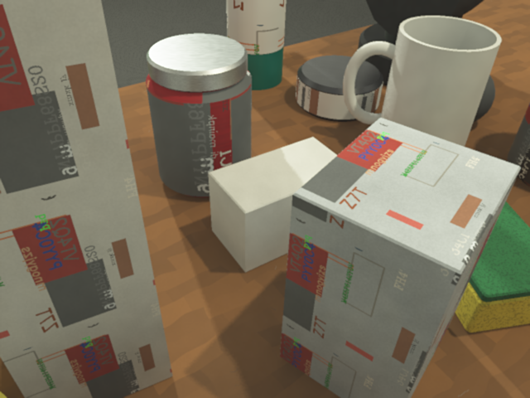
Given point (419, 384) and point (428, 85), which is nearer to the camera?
point (419, 384)

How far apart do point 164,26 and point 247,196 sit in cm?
263.2

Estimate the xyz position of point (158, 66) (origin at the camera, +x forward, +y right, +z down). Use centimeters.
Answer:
(30.1, -6.8, -8.5)

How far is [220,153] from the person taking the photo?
33.4 centimetres

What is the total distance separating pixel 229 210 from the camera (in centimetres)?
29.0

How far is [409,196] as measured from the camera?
18.4 centimetres

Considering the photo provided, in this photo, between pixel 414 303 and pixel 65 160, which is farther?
pixel 414 303

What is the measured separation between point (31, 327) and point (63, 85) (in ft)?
0.33

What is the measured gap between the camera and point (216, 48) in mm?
324

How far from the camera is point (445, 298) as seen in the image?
6.45 inches

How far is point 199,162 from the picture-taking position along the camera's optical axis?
334 millimetres

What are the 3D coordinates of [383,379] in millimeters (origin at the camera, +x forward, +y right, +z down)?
(210, 53, 81)

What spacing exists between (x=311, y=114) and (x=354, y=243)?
0.993 feet

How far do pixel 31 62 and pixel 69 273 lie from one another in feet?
0.27

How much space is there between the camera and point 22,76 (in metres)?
0.13

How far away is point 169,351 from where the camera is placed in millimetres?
259

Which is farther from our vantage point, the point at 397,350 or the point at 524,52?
the point at 524,52
